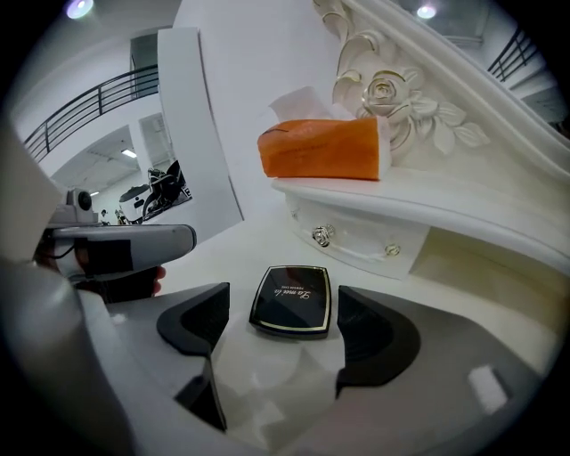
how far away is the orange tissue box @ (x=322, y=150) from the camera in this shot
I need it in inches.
Roughly 4.6 inches.
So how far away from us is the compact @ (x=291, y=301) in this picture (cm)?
That's 10.5 centimetres.
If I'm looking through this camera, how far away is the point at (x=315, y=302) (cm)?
Close to 10.0 centimetres.
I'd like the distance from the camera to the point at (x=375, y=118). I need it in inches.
That's 3.0 inches.
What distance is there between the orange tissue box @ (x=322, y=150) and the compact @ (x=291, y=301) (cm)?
I get 14.0 centimetres.
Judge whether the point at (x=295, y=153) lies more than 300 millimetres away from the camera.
No.
